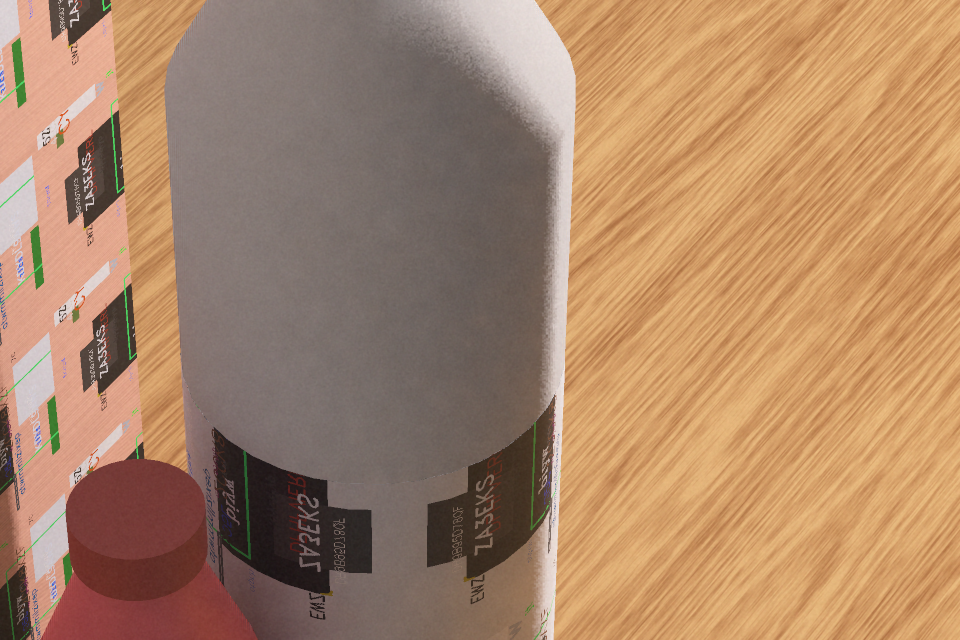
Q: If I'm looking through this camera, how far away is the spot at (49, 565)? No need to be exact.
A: 915 mm
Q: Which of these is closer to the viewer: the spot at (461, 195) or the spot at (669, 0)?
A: The spot at (461, 195)
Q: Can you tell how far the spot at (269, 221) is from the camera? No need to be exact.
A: 716 mm
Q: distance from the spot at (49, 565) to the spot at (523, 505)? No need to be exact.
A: 176 mm
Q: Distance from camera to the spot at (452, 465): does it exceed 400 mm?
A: Yes
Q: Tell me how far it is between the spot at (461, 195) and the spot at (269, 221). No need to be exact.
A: 40 mm
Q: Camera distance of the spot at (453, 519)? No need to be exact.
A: 776 mm
